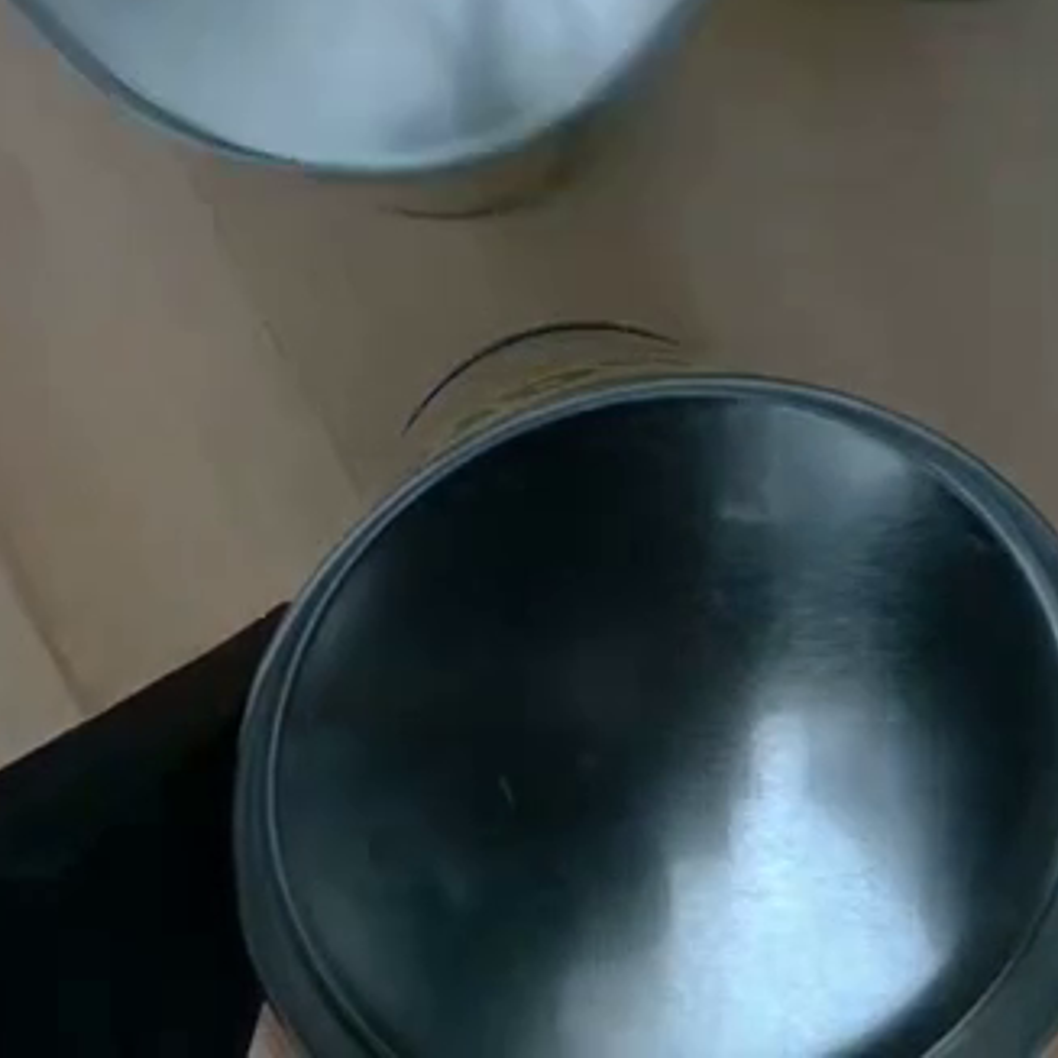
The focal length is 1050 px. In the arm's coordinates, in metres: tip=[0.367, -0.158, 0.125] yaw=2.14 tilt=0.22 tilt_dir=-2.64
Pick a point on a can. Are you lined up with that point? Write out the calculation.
Can: at (687, 794)
Where the gripper would land: (679, 668)
Error right in the picture ≈ -0.002 m
Error up in the picture ≈ -0.001 m
Picture right, in the arm's axes = (cos(yaw), sin(yaw)) = (cos(2.14), sin(2.14)) = (-0.539, 0.842)
Picture up, in the arm's axes = (-sin(yaw), cos(yaw)) = (-0.842, -0.539)
Move = error right * picture right + error up * picture up = -0.002 * (-0.539, 0.842) + (-0.001) * (-0.842, -0.539) = (0.002, -0.001) m
Target = tip + move = (0.367, -0.158) + (0.002, -0.001) = (0.369, -0.159) m
Length of the move = sqrt(0.002^2 + (-0.001)^2) = 0.002 m
Lined up (within 0.02 m)? 0.002 < 0.02, so yes
